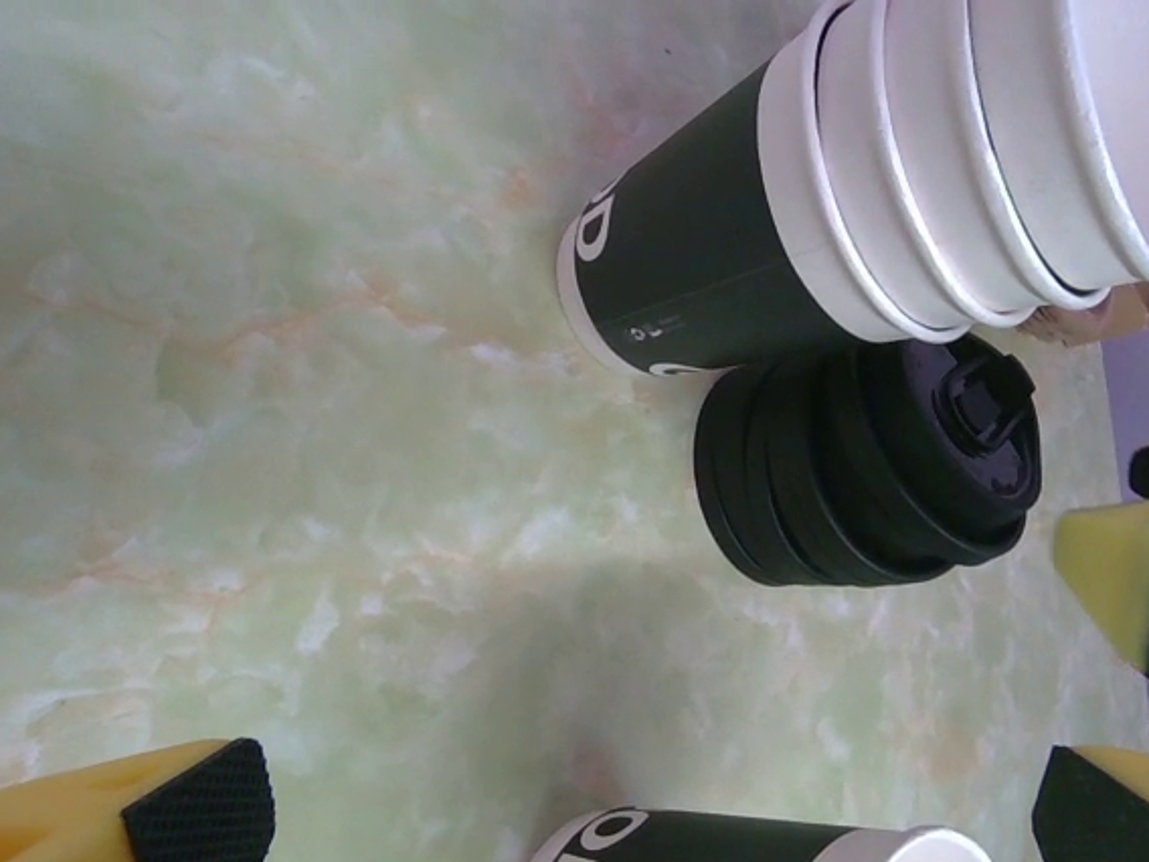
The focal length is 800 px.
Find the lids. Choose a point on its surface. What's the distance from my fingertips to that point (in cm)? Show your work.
Where the fingertips would meet: pixel (650, 733), depth ~ 9.5 cm
Lids: pixel (864, 466), depth ~ 23.6 cm
Forward = object depth - fingertip depth = 23.6 - 9.5 = 14.1 cm
Right of the fingertips ~ 6.5 cm
Down from the fingertips ~ -3.5 cm
Distance = sqrt(forward**2 + right**2 + down**2) = sqrt(14.1**2 + 6.5**2 + (-3.5)**2) = 15.9 cm
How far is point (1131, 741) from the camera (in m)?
0.571
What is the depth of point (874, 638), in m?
0.360
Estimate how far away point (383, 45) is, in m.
0.226
